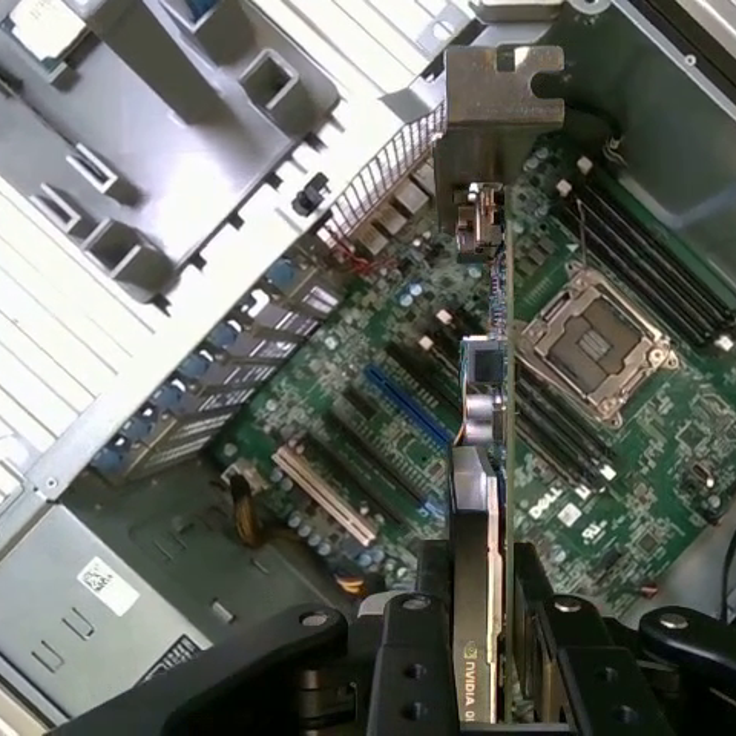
Is the width of the processor socket smaller than 5 centimetres?
no
Right or left: which way would the motherboard seen at (657, 391) need to move to be horizontally centred in the frame?
left
